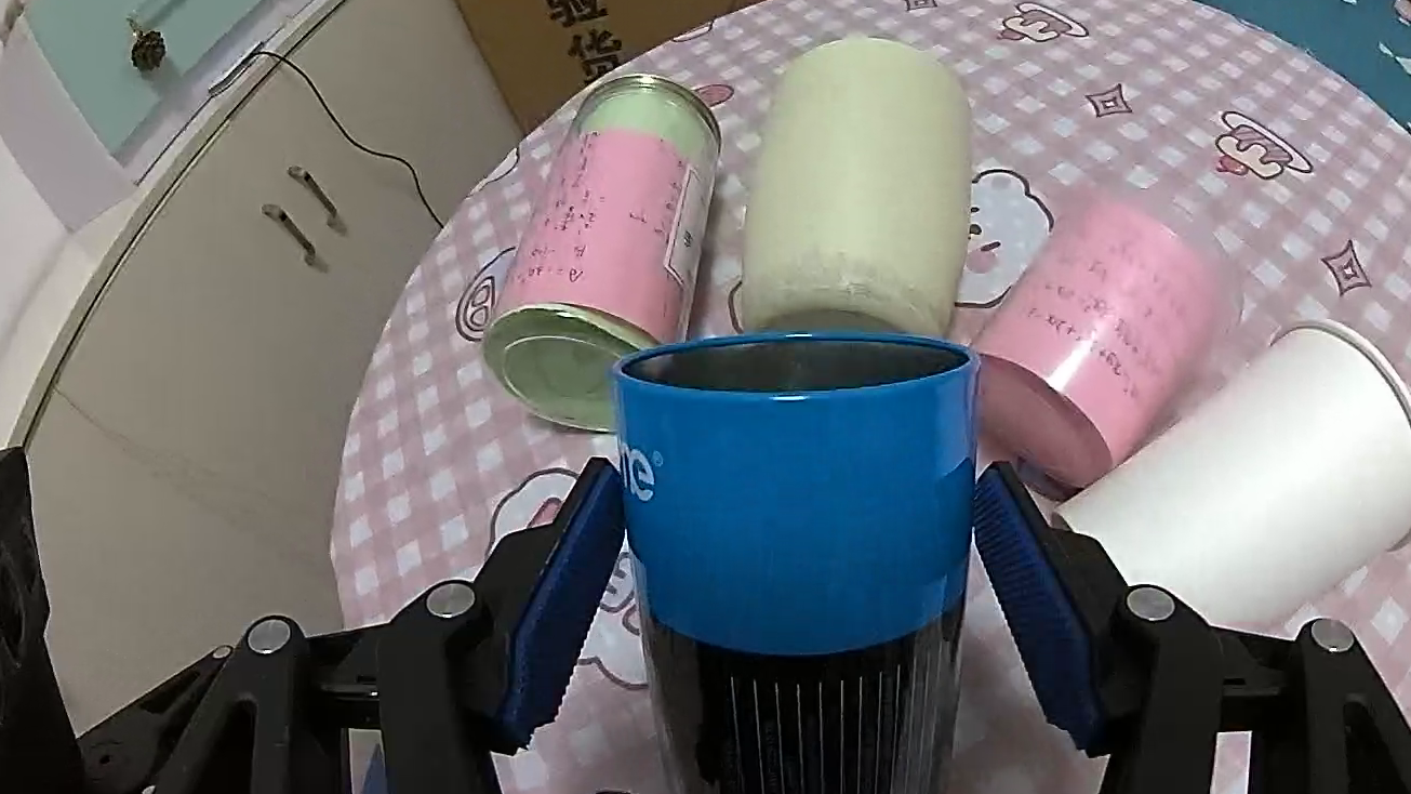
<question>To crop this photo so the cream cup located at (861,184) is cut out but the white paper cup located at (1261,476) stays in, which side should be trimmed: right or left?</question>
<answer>left</answer>
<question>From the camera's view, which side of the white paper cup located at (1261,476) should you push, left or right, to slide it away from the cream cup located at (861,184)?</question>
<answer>left</answer>
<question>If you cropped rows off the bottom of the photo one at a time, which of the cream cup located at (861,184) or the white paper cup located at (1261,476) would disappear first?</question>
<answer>the white paper cup</answer>
